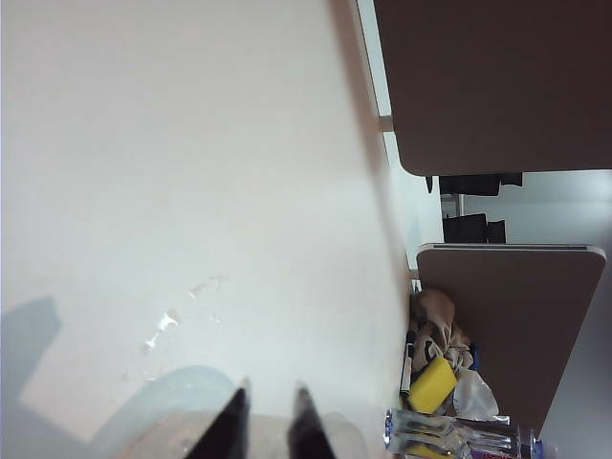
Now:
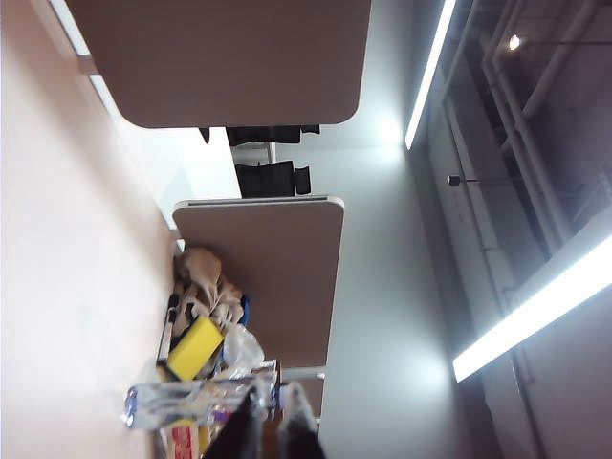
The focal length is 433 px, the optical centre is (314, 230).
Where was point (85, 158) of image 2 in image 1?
[378, 200]
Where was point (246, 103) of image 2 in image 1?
[522, 150]
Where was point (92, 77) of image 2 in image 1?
[385, 135]
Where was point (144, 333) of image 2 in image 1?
[395, 361]
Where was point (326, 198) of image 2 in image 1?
[585, 248]
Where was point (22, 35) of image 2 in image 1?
[360, 102]
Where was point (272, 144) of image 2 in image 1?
[461, 197]
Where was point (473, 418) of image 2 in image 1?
out of view
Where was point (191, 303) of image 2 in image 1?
[429, 342]
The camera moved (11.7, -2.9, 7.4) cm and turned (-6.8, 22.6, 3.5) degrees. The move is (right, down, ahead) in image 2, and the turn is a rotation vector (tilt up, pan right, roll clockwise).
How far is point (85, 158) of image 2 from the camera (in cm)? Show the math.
Same point in image 1: (378, 200)
Lens distortion: small
Corrected for the turn = (378, 200) rotated by (6.8, -22.6, -3.5) degrees = (200, 147)
Disparity in x = 200 - 85 = 115 px
Pixels from centre = 200 - 314 = -114 px
Depth = (focal length * move right - pixels from centre * move ahead) / disparity = (433 * 11.7 - (-114) * 7.4) / 115 = (5066.1 - (-843.6)) / 115 = 5909.7 / 115 = 51.4 cm
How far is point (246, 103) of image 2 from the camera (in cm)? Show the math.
Same point in image 1: (522, 150)
Lens distortion: small
Corrected for the turn = (522, 150) rotated by (6.8, -22.6, -3.5) degrees = (334, 99)
Disparity in x = 334 - 246 = 88 px
Pixels from centre = 334 - 314 = 20 px
Depth = (focal length * move right - pixels from centre * move ahead) / disparity = (433 * 11.7 - 20 * 7.4) / 88 = (5066.1 - 148) / 88 = 4918.1 / 88 = 55.9 cm
